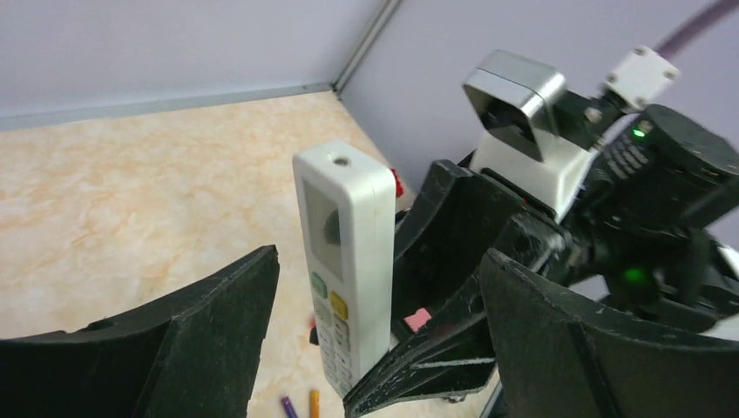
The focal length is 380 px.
Of the two, the spot at x=575, y=219 and the slim white plastic remote control at x=344, y=252, the farther is the spot at x=575, y=219.
Of the two, the spot at x=110, y=257 and the spot at x=289, y=275, the farther is the spot at x=289, y=275.
Of the two, the spot at x=283, y=154 and the spot at x=526, y=272, the farther is the spot at x=283, y=154.
